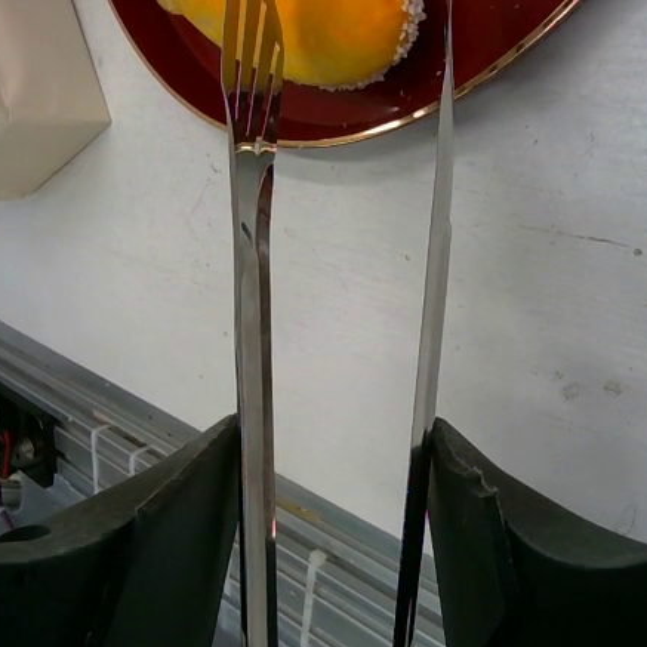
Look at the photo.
Is the plate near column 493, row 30 to the gripper's left or to its right? Answer: right
what's the forward distance to the plate from the fingertips along the approach axis Answer: Close to 135 mm.
